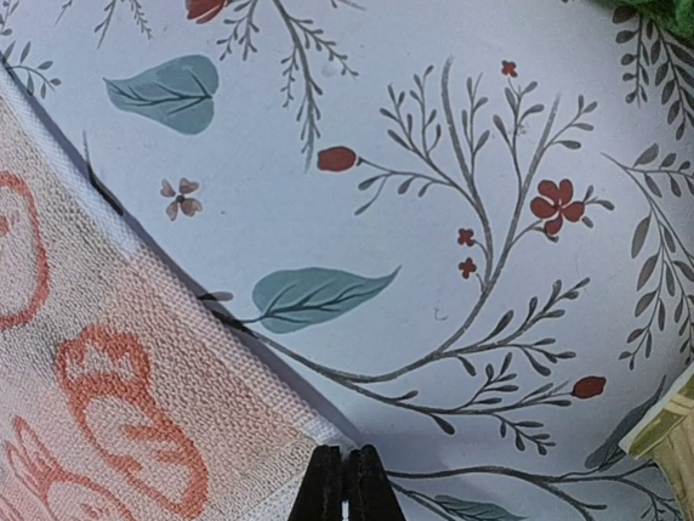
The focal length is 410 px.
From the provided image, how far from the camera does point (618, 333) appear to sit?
0.289 ft

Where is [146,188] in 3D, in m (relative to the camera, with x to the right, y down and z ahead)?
(-0.049, -0.017, 0.091)

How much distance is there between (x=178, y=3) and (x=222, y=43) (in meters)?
0.02

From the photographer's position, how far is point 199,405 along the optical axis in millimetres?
97

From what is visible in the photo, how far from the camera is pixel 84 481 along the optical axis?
0.11 meters

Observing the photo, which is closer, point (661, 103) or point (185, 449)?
point (661, 103)

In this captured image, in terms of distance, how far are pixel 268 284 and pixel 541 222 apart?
0.06 m

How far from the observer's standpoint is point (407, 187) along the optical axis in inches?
3.43

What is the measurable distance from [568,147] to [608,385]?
61 millimetres

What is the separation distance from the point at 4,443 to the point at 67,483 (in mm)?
34

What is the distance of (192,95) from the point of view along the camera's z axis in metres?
0.09

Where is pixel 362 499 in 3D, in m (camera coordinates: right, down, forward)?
(0.003, 0.045, 0.070)

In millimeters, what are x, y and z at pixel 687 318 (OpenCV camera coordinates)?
(93, 17, 86)

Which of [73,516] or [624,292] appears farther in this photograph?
[73,516]

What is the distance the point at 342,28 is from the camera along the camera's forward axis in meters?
0.08

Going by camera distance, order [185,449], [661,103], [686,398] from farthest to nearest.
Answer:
[185,449] > [661,103] > [686,398]

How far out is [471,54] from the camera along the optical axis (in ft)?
0.27

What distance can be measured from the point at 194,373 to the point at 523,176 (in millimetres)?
91

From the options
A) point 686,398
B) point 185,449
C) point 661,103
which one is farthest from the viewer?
point 185,449

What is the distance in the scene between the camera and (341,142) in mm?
87

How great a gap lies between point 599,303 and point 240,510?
0.11m

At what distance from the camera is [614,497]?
9.5 cm
